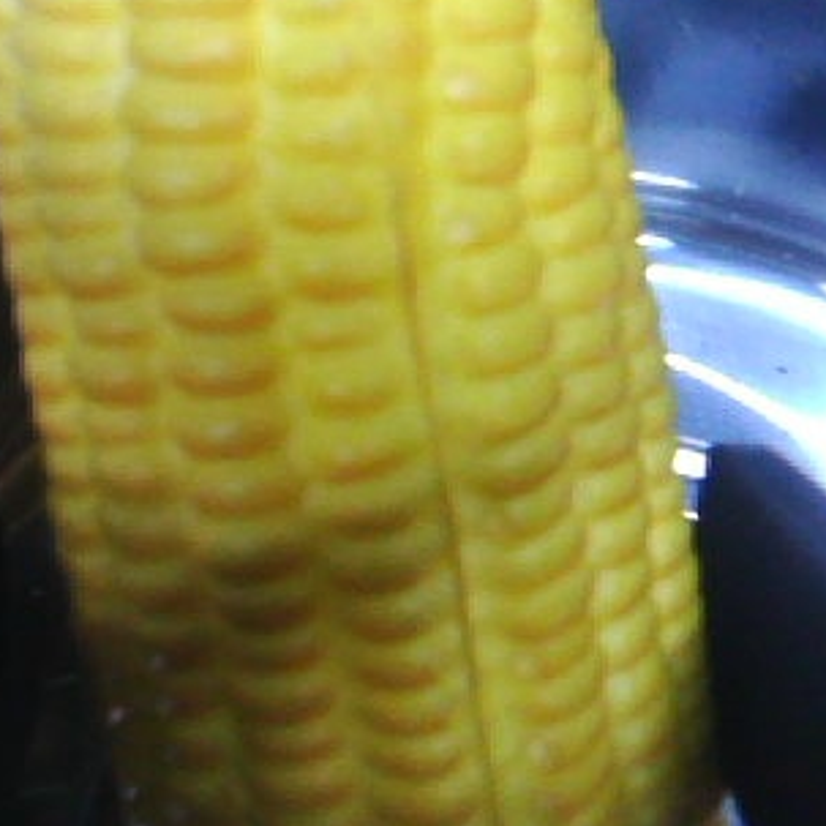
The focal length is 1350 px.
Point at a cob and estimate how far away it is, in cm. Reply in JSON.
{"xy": [298, 115], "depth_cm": 7.7}
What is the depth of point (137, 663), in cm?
8.7
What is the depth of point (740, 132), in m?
0.155
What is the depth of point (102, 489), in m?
0.084
